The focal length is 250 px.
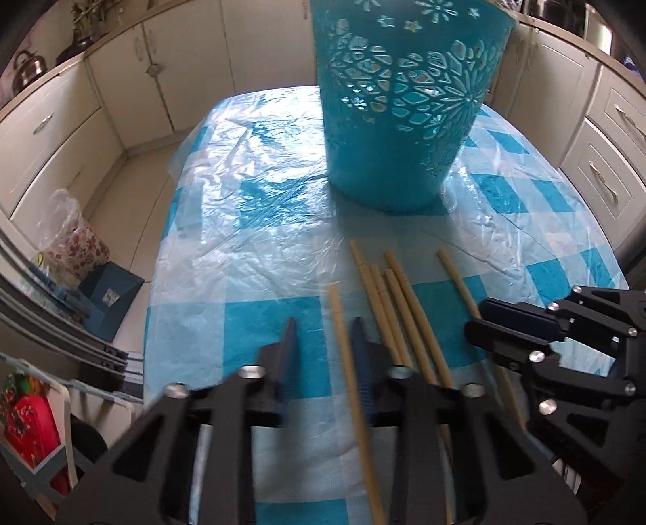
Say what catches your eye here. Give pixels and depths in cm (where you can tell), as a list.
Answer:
- tall teal cut-out basket (403, 101): 10.0 cm
- floral bag (72, 242)
- blue box (108, 294): 57.6 cm

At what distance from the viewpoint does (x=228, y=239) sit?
16.0 centimetres

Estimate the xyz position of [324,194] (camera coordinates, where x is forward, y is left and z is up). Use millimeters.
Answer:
(186, -2, 52)

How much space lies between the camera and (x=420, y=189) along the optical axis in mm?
158

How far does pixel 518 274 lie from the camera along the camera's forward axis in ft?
0.474

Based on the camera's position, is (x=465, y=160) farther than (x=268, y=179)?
Yes

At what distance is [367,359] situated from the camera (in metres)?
0.089

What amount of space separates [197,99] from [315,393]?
1251 mm

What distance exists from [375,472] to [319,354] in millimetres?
69

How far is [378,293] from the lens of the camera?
14.0 cm

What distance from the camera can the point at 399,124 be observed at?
4.45 inches

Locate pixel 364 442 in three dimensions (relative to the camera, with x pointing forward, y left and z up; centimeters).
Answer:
(9.5, -2.0, -8.6)

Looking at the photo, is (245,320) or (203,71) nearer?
(245,320)

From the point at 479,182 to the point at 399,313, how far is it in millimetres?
170

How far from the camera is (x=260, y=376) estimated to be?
0.251ft

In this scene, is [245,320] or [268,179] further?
[268,179]

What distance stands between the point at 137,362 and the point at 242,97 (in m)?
0.661

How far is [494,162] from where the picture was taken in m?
0.224
